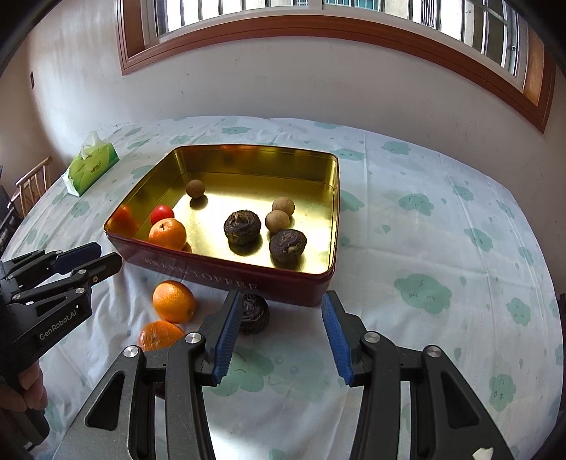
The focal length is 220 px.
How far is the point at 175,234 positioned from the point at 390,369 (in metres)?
0.208

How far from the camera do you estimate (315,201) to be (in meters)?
0.268

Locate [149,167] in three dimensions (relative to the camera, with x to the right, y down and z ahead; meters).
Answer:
(-0.253, -0.140, 0.344)

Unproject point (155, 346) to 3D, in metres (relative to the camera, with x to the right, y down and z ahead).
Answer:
(-0.093, 0.078, 0.127)

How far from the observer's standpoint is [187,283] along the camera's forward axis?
196 millimetres

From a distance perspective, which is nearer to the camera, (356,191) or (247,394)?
(247,394)

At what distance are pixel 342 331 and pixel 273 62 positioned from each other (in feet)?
2.122

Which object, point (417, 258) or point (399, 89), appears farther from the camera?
point (399, 89)

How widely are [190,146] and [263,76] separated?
399 millimetres

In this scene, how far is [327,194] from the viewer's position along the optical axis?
27.8cm

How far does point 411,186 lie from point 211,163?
0.314 metres

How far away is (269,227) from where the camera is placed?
22.3 cm

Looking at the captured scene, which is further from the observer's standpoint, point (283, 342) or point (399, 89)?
point (399, 89)

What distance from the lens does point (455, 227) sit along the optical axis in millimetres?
241

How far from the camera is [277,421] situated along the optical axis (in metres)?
0.120

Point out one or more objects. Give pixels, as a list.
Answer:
- wooden chair (32,184)

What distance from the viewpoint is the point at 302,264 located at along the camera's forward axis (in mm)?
210

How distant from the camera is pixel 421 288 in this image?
0.186 metres
